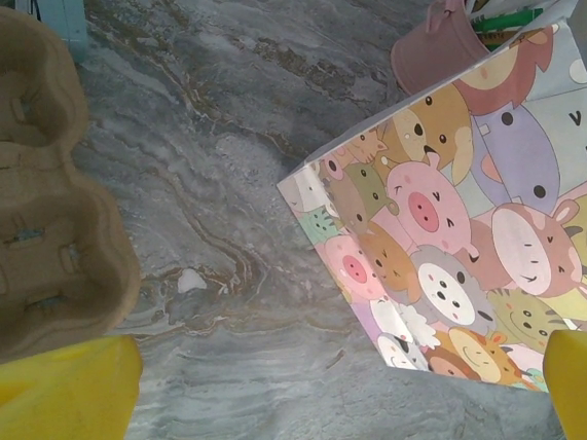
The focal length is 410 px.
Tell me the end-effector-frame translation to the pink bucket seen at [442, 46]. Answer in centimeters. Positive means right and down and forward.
11.3, -3.7, 40.7

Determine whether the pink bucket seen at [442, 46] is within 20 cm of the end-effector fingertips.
nope

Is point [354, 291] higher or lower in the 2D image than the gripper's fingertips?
higher

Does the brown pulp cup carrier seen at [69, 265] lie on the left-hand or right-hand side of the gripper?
left

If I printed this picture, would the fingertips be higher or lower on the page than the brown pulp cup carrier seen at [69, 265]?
lower

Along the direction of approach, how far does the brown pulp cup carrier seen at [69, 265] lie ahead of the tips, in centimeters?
15.2

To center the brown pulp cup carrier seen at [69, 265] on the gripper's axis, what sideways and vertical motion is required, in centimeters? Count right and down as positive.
-17.9, 8.0

